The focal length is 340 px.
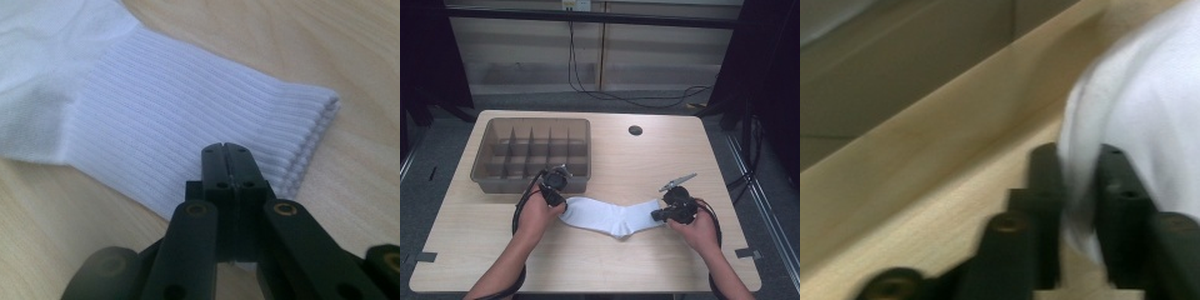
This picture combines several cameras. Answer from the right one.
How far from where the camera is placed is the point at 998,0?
0.241ft

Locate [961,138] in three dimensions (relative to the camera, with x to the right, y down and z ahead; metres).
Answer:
(-0.013, -0.004, 0.117)

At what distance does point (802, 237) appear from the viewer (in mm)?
119

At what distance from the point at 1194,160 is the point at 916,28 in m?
0.08

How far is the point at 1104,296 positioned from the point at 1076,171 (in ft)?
0.17

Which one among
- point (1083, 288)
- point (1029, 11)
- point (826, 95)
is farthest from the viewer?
point (1083, 288)

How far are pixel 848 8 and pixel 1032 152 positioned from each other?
0.08 m

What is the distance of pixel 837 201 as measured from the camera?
0.388 feet

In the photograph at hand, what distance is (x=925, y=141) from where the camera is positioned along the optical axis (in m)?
0.12

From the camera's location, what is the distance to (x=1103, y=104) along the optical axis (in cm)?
9.6

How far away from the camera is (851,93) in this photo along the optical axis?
7.7 cm

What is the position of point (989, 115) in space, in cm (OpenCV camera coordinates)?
(-0.3, -1.2, 11.7)

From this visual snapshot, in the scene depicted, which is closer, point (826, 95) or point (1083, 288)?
point (826, 95)

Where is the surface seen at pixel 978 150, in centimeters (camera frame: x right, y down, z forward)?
(-0.7, 0.0, 11.7)

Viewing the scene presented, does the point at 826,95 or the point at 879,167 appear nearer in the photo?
the point at 826,95

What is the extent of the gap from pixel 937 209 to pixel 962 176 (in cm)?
1.4

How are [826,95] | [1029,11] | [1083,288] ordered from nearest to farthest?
[826,95] < [1029,11] < [1083,288]

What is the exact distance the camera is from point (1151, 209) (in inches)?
2.75

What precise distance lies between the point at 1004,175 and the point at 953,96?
3.2 cm

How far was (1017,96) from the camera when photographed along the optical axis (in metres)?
0.12

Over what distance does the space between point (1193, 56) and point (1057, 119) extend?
0.153 feet

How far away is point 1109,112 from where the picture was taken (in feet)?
0.31
